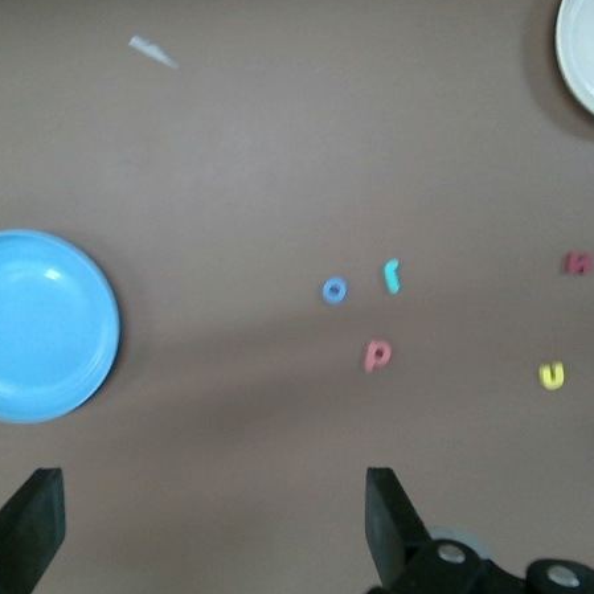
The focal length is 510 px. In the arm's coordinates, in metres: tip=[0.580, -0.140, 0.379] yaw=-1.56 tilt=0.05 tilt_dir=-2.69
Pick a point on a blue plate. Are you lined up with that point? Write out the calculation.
Blue plate: at (20, 311)
Where the gripper would land: (232, 296)
Error right in the picture ≈ -0.223 m
Error up in the picture ≈ -0.010 m
Picture right, in the arm's axes = (cos(yaw), sin(yaw)) = (cos(-1.56), sin(-1.56)) = (0.011, -1.000)
Picture up, in the arm's axes = (-sin(yaw), cos(yaw)) = (1.000, 0.011)
Move = error right × picture right + error up × picture up = -0.223 × (0.011, -1.000) + (-0.010) × (1.000, 0.011) = (-0.012, 0.223) m
New position = tip + move = (0.580, -0.140) + (-0.012, 0.223) = (0.568, 0.083) m
Length of the move = √((-0.012)² + 0.223²) = 0.223 m
Lined up (within 0.02 m)? 0.223 ≥ 0.02, so no
